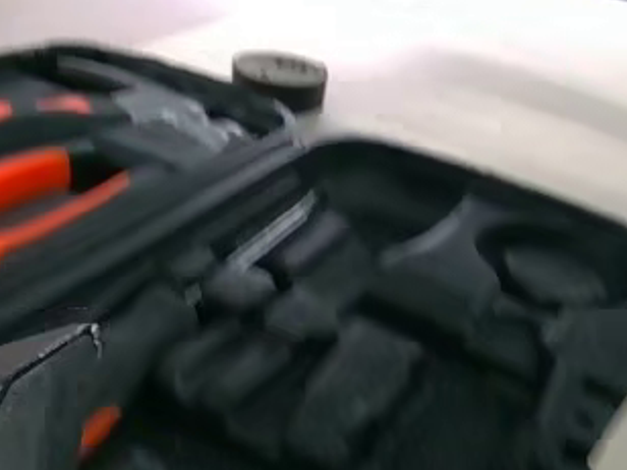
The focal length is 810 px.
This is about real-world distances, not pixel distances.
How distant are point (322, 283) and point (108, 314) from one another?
0.06 m

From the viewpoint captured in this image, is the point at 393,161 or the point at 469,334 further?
the point at 393,161

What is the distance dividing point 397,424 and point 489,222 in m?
0.11

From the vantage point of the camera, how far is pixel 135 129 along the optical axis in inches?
12.03

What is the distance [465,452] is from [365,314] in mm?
58

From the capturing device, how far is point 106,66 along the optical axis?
0.36 metres

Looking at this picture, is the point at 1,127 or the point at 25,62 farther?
the point at 25,62

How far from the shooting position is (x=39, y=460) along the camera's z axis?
80 mm

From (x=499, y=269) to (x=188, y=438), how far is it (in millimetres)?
122

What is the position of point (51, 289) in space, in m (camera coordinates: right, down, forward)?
(-0.066, 0.014, 0.202)

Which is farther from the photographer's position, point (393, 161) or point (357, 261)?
point (393, 161)

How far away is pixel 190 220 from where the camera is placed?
246 mm

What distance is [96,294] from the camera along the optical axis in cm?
21.1

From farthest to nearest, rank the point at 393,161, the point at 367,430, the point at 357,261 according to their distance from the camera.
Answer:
the point at 393,161, the point at 357,261, the point at 367,430

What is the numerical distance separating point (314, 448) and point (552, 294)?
112 mm

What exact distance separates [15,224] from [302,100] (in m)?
0.19

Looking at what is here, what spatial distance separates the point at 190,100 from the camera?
34.1 centimetres

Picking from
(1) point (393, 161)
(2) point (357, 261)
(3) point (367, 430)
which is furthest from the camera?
(1) point (393, 161)

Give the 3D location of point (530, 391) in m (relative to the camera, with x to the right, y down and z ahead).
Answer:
(0.059, 0.043, 0.217)

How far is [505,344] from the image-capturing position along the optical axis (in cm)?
22.8

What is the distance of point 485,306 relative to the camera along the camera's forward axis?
0.24 meters

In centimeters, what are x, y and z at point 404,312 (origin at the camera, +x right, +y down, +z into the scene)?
(2.7, 2.3, 23.7)

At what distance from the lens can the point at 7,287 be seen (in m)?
0.20
